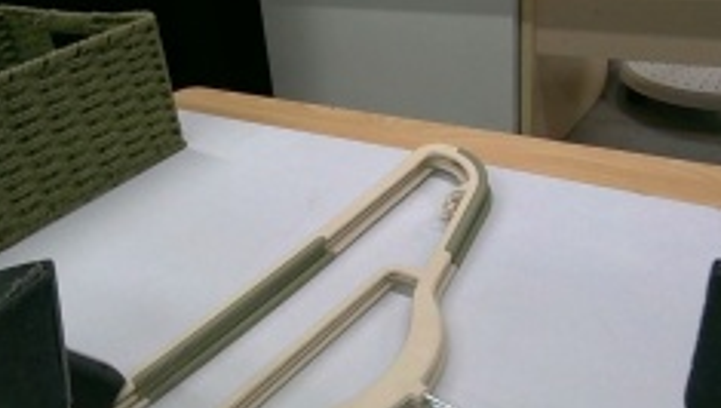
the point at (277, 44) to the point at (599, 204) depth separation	146 centimeters
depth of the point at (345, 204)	48 centimeters
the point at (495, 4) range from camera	154 centimeters
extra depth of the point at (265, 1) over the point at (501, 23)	31 centimeters
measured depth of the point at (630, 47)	146 centimeters
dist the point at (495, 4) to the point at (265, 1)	66 centimeters
